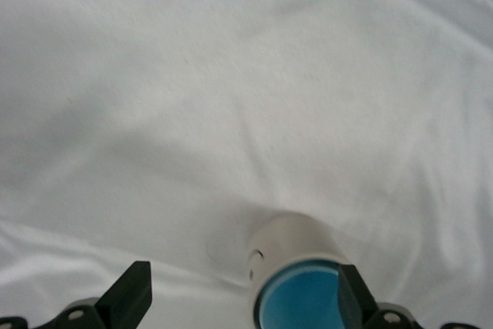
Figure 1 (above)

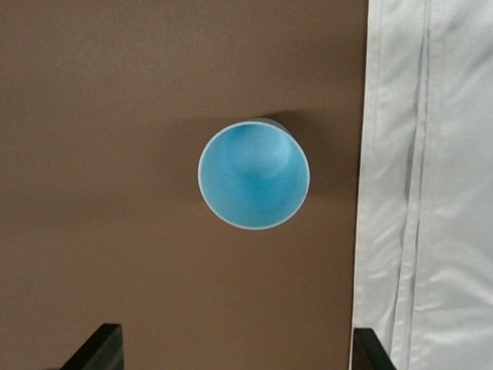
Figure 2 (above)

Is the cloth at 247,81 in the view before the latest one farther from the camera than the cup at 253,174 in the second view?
nope
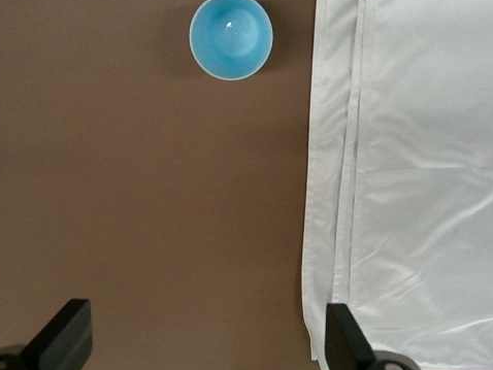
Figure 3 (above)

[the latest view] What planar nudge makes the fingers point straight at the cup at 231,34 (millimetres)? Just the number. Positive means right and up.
[7, 185]
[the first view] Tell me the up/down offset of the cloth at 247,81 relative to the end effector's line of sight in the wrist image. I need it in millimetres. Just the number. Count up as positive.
118
